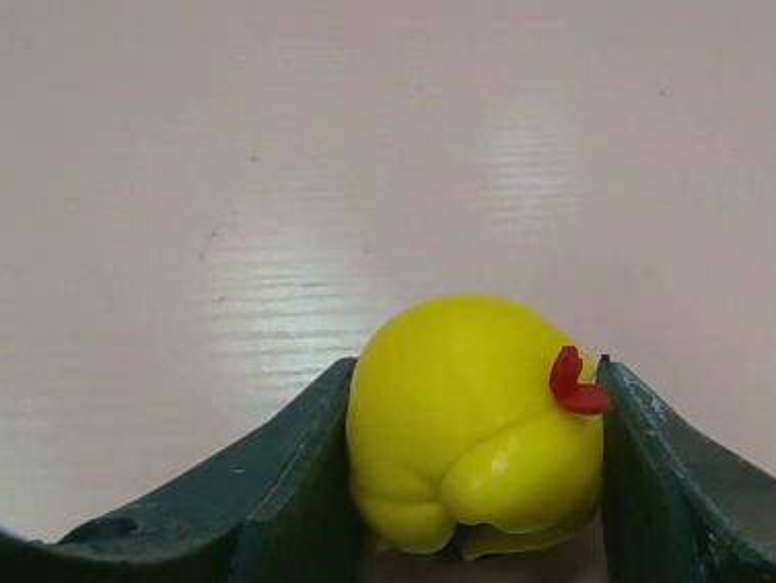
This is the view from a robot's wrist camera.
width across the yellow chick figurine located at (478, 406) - 3.3 cm
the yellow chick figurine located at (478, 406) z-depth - 9.4 cm
